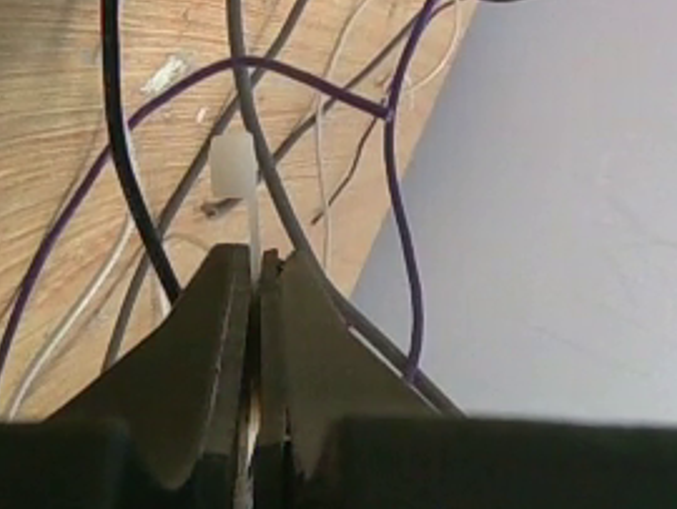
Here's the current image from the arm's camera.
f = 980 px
point (x=580, y=359) depth value: 31.4 in
point (x=236, y=91) range from camera: 9.9 in
farther-by point (x=109, y=3) vs point (x=372, y=392): 2.7 in
